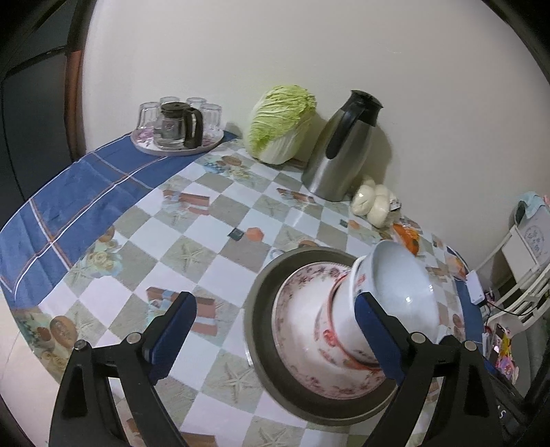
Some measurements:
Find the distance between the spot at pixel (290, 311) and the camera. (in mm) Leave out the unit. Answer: 238
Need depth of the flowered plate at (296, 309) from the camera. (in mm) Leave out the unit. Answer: 242
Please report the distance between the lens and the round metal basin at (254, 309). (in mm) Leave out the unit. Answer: 202
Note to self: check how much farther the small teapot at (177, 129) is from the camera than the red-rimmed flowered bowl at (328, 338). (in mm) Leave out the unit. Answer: 252
